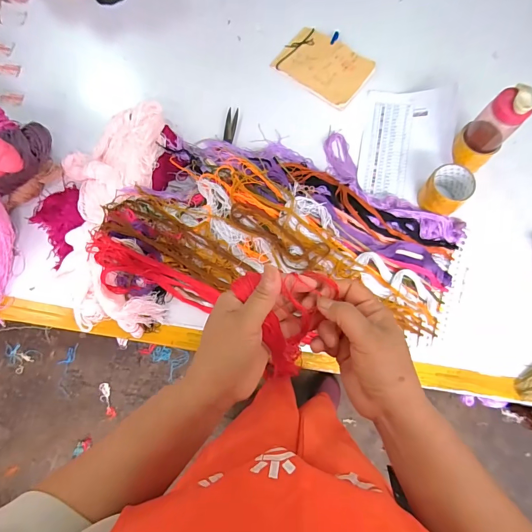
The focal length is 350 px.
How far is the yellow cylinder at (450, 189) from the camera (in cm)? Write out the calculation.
Opposite edges: (465, 168), (430, 212)
True size ≈ 11.4 cm
Apparent size = √((465 − 430)² + (212 − 168)²) = 56 px
Depth = focal length × true size ÷ apparent size = 350 × 11.4 ÷ 56 = 71.2 cm
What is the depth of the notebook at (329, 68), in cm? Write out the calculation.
Opposite edges: (285, 45), (358, 90)
True size ≈ 20.6 cm
Apparent size = √((358 − 285)² + (90 − 45)²) = 86 px
Depth = focal length × true size ÷ apparent size = 350 × 20.6 ÷ 86 = 83.8 cm
